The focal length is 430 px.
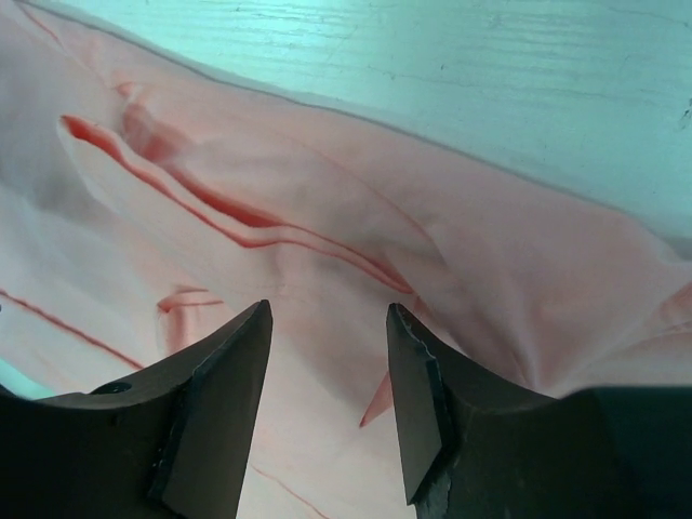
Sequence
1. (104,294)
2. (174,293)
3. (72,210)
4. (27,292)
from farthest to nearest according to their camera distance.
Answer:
1. (27,292)
2. (104,294)
3. (72,210)
4. (174,293)

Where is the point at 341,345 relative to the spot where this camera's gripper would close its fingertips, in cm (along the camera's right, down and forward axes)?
(0.4, 1.8, 3.6)

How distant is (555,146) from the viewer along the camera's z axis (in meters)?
0.12

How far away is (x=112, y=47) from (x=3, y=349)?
42.1 cm

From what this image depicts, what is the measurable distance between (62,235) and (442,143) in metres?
0.27

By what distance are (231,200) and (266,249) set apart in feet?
0.08

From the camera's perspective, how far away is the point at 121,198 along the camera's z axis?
0.19 metres

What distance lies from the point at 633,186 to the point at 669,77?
0.03 metres

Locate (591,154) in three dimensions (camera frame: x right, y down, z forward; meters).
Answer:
(0.067, -0.031, 0.114)

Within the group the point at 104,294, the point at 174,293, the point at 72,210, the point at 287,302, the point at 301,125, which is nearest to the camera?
the point at 301,125

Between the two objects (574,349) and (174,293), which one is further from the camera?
(174,293)

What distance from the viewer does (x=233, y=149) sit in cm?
17.1

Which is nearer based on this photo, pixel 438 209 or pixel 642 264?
pixel 642 264

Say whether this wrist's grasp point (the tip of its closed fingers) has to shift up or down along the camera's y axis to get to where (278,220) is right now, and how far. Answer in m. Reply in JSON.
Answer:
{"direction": "up", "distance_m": 0.035}

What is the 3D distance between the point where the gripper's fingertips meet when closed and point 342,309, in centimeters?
2.6

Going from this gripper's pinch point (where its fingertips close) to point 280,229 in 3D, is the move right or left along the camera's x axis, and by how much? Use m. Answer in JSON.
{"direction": "left", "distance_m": 0.020}

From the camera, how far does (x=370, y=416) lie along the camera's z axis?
197mm

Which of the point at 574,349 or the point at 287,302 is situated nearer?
the point at 574,349

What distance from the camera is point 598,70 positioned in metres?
0.11

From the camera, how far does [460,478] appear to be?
0.06 metres

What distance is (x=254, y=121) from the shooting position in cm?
16.6

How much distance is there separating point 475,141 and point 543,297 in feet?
0.17

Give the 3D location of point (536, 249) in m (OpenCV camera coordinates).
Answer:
(0.057, -0.005, 0.126)

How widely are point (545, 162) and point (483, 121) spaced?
2.2cm

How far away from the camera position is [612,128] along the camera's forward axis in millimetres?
110

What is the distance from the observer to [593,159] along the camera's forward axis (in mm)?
115

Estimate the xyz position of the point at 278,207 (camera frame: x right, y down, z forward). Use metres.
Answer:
(-0.027, -0.023, 0.167)
